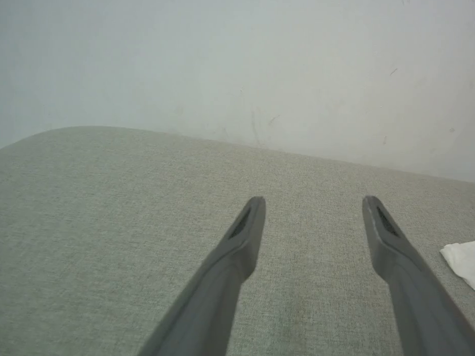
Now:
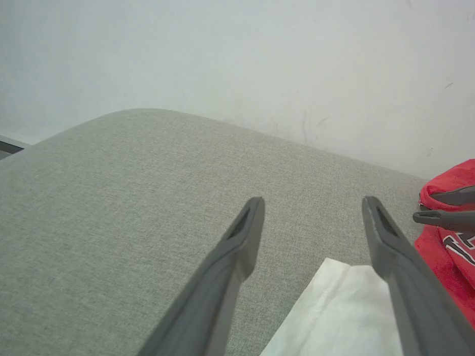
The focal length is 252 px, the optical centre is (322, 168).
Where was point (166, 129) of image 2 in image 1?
[89, 147]
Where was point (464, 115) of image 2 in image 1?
[412, 100]
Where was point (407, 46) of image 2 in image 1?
[348, 35]
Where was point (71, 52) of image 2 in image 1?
out of view
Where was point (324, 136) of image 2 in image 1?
[277, 136]
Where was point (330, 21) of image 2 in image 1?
[265, 13]
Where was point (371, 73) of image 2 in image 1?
[315, 65]
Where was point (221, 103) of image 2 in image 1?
[159, 112]
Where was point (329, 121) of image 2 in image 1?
[280, 119]
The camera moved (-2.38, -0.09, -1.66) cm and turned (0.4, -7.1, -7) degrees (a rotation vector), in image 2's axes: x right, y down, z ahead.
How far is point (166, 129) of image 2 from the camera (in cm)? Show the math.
In image 1: (89, 147)
Lens distortion: too large to triangulate
Estimated depth: about 35.2 cm
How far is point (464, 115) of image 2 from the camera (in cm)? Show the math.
In image 1: (412, 100)
Lens distortion: small
Corrected for the turn = (412, 100) rotated by (-0.4, 7.1, 7) degrees = (457, 112)
Shift in x = 457 - 464 = -7 px, too small to triangulate
Estimated depth: about 46.6 cm
